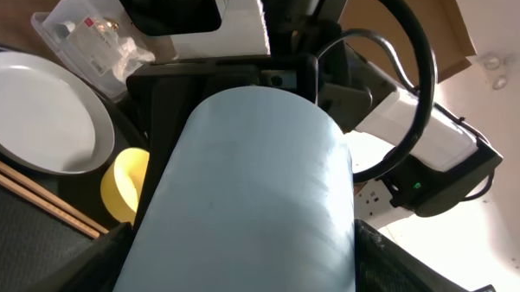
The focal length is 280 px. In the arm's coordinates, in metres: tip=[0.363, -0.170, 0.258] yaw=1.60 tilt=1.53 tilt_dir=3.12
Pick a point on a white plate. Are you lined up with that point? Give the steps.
White plate: pixel (31, 111)
Where the gripper would land if lowered vertically: (241, 236)
Offset right in the image ~ -0.108 m
Offset up in the image ~ 0.267 m
Image right, in the arm's axes = (cos(yaw), sin(yaw)) = (cos(1.60), sin(1.60)) = (-0.029, 1.000)
Image up, in the arm's axes = (-sin(yaw), cos(yaw)) = (-1.000, -0.029)
Move = offset right * image right + offset up * image up = -0.108 * (-0.029, 1.000) + 0.267 * (-1.000, -0.029) = (-0.264, -0.116) m
Target = tip + move = (0.363, -0.170) + (-0.264, -0.116) = (0.099, -0.286) m
Distance to move = sqrt((-0.264)**2 + (-0.116)**2) = 0.288 m
Lined up (within 0.02 m)? 0.288 >= 0.02, so no
